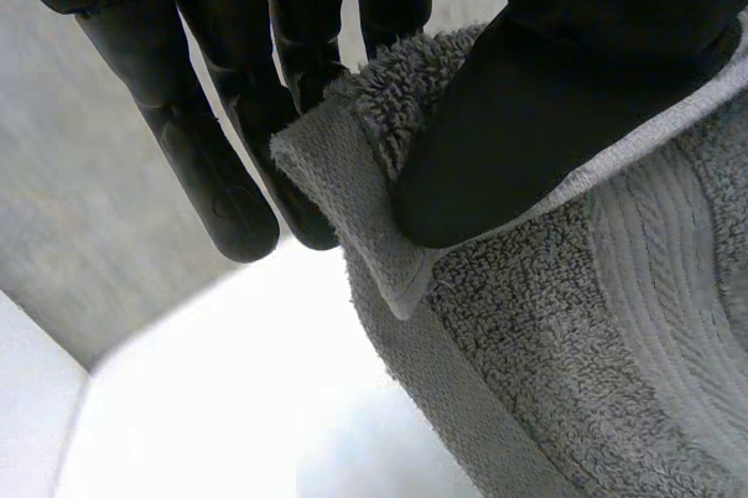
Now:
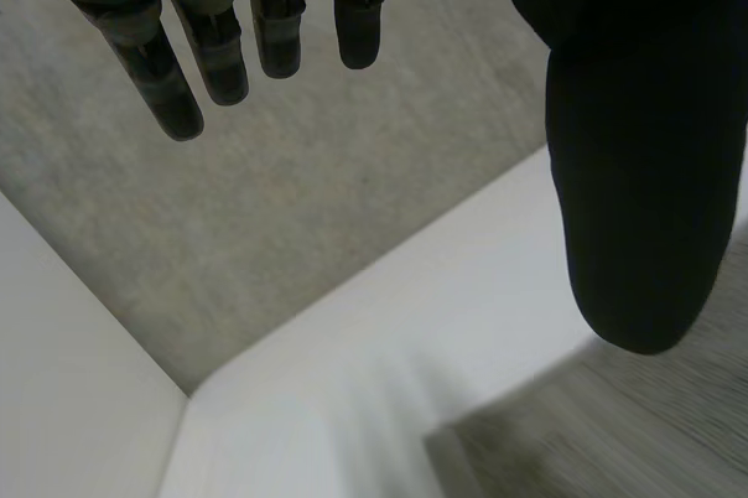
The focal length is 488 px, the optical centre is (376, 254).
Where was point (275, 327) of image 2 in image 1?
[182, 302]
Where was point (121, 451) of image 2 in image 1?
[19, 430]
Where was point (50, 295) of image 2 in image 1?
out of view
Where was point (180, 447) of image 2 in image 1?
[82, 423]
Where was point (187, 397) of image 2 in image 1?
[87, 373]
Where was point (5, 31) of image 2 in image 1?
out of view
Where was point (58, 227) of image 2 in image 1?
out of view
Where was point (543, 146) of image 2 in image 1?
hidden
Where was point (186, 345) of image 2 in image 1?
[87, 319]
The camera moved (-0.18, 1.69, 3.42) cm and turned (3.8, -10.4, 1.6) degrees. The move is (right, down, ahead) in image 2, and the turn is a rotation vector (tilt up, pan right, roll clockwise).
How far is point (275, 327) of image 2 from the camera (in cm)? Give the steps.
Same point in image 1: (182, 302)
Lens distortion: small
Without the rotation = (182, 302) rotated by (-3.8, 10.4, -1.6) degrees = (279, 336)
Disparity in y = 336 - 327 = 9 px, too small to triangulate
Depth ≈ 65.6 cm
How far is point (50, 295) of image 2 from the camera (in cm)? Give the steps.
Same point in image 1: out of view, so can't triangulate
Depth ≈ 50.8 cm
